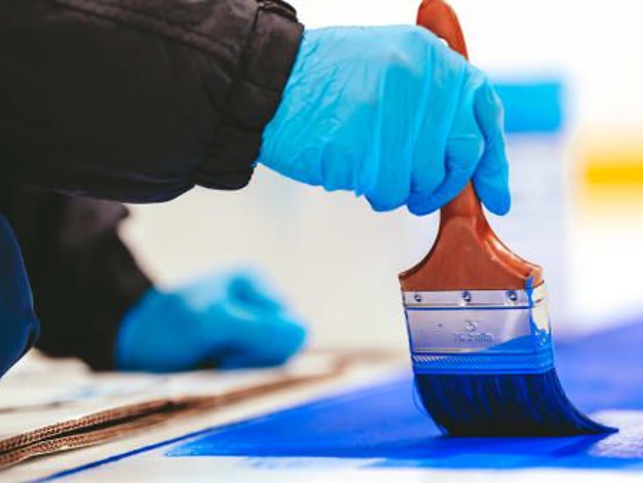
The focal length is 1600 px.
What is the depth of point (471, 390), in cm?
85.0
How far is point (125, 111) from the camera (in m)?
0.809
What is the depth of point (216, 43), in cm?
80.2
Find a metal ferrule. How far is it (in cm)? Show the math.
Position in the image: (480, 331)
Edge pixels: (408, 328), (550, 334)
Span in pixels = sqrt((550 - 408)^2 + (334 - 328)^2) = 142 px
True span: about 7.4 cm
Depth = focal length * true span / span in pixels = 1600 * 7.4 / 142 = 83.4 cm
